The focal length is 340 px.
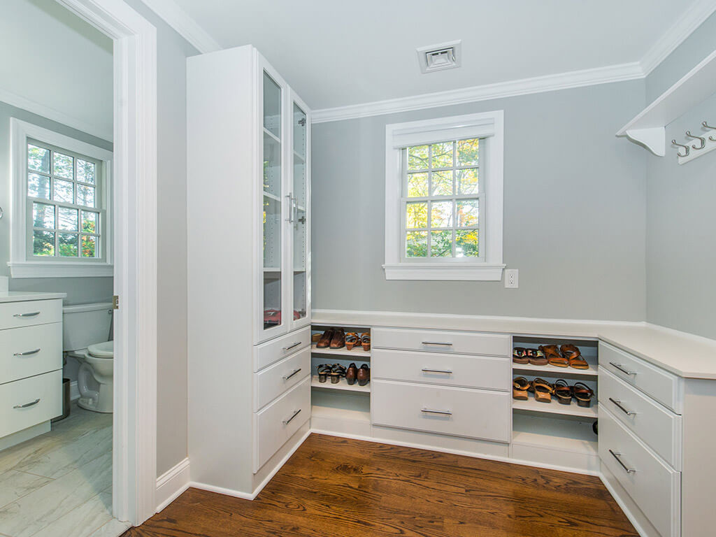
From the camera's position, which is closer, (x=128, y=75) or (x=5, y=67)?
(x=128, y=75)

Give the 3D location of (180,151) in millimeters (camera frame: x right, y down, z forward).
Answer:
(-905, -595, 1710)

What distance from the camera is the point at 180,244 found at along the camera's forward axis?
1.71 meters

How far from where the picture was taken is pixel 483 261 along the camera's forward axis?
2.41 meters

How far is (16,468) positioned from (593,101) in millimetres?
4108

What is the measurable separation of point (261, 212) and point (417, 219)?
1.29 meters

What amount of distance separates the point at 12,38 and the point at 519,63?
293 cm

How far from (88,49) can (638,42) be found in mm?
3170

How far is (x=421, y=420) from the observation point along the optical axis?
2121mm

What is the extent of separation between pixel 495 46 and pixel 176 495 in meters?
2.97

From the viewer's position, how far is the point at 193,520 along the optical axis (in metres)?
1.53

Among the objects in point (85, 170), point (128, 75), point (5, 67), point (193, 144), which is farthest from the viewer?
point (85, 170)

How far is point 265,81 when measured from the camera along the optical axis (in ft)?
5.84

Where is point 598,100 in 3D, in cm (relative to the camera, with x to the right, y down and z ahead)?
(157, -109, 219)

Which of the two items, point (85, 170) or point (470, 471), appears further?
point (85, 170)

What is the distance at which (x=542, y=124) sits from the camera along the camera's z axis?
229 cm

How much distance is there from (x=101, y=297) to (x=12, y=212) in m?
0.93

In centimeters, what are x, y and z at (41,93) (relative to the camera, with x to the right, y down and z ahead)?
(-231, -128, 245)

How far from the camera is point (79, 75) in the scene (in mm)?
2230

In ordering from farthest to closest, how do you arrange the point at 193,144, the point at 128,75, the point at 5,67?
the point at 5,67, the point at 193,144, the point at 128,75

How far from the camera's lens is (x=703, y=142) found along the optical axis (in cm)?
158

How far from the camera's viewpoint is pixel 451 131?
8.01 feet

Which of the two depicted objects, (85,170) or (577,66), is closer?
(577,66)
